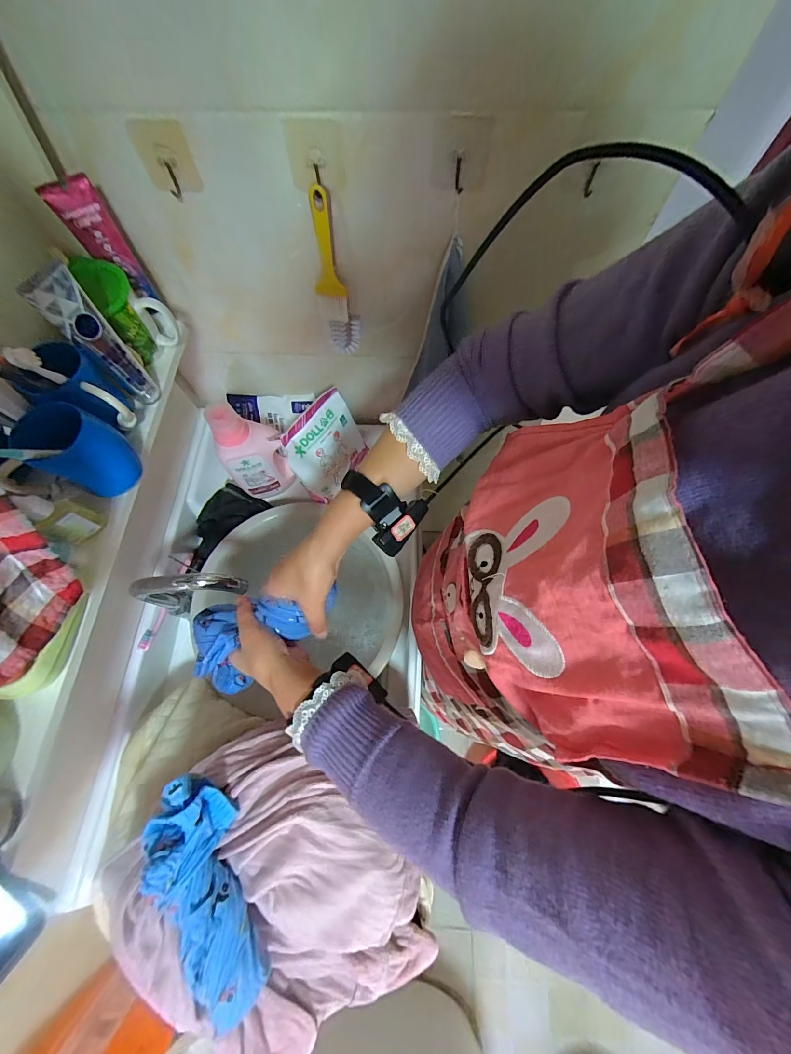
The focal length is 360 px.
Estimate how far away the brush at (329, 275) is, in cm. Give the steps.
Edge pixels: (314, 165), (357, 348)
Actual span across the line of sight ~ 25.4 cm
Apparent span = sqrt((357 - 314)**2 + (348 - 165)**2) = 188 px
Depth = focal length * actual span / apparent span = 360 * 25.4 / 188 = 48.6 cm
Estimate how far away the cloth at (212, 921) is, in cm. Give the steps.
Edge pixels: (177, 777), (227, 1035)
Actual span across the line of sight ~ 24.3 cm
Apparent span = sqrt((227 - 177)**2 + (1035 - 777)**2) = 263 px
Depth = focal length * actual span / apparent span = 360 * 24.3 / 263 = 33.3 cm
